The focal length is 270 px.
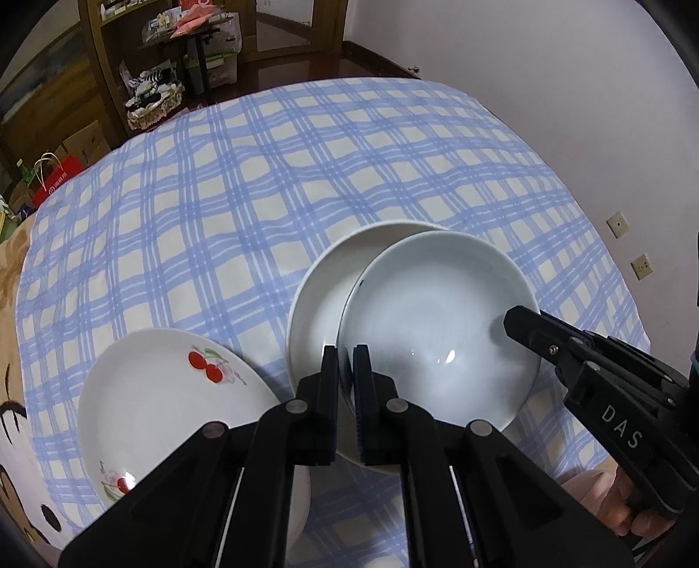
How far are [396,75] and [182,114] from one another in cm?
128.2

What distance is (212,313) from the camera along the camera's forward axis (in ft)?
0.626

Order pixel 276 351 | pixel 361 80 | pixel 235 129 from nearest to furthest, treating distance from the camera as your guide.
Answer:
1. pixel 276 351
2. pixel 235 129
3. pixel 361 80

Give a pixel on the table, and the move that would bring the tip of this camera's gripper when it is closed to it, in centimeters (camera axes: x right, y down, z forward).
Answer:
(271, 184), offset (-7.2, -13.3, 11.4)

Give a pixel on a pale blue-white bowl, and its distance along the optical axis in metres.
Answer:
(436, 323), 0.158 metres

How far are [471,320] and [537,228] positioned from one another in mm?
214

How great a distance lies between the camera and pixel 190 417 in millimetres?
154

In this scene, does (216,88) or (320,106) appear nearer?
(320,106)

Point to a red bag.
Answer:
(56, 179)

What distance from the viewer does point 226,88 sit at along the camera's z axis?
109.8 centimetres

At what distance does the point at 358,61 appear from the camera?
1.472 meters

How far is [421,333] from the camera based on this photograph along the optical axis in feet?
0.516

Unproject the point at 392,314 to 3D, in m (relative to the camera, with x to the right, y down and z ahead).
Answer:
(0.027, 0.016, 0.150)

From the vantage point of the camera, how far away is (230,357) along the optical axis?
15.1 cm

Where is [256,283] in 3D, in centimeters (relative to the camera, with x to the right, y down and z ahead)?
(-6.9, -0.1, 20.1)

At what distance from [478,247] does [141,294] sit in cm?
26.4

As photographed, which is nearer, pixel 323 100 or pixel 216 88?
pixel 323 100

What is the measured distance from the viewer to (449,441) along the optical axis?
65mm

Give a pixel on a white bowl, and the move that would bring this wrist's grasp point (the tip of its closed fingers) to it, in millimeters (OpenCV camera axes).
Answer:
[324,301], offset (-13, -25, 31)

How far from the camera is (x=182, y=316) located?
18.8 cm

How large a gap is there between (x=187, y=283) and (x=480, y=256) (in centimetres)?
21.7
